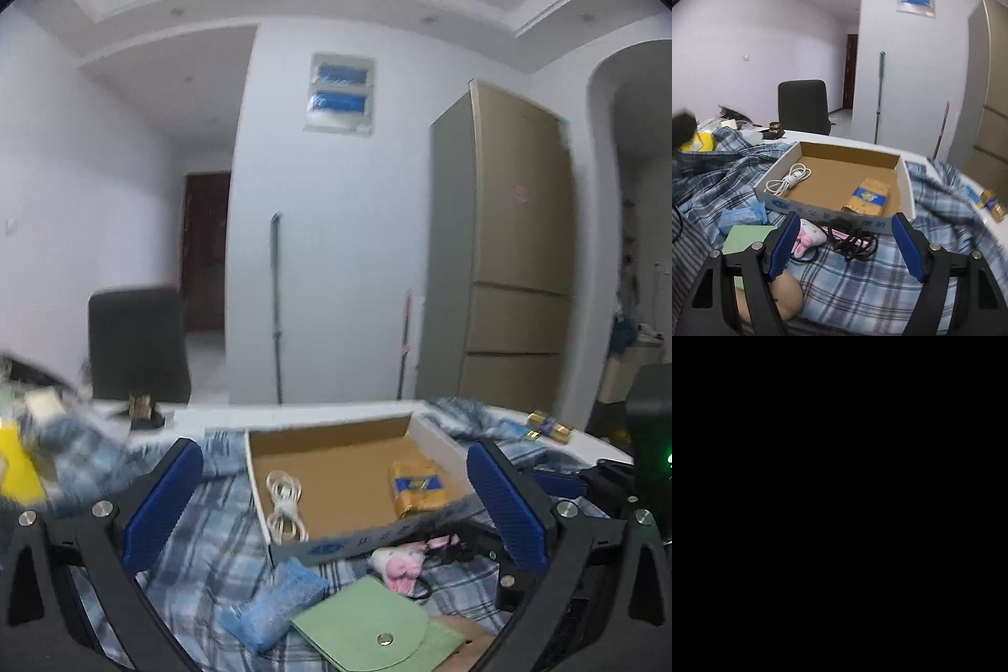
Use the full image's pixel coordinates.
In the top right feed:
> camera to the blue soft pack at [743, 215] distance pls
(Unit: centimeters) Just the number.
19
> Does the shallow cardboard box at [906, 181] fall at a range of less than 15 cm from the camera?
No.
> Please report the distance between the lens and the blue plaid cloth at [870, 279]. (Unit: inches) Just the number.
6
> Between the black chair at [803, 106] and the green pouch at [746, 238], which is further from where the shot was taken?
black chair
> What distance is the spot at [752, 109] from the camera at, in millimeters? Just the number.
1707
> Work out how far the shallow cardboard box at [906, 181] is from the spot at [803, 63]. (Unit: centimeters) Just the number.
280
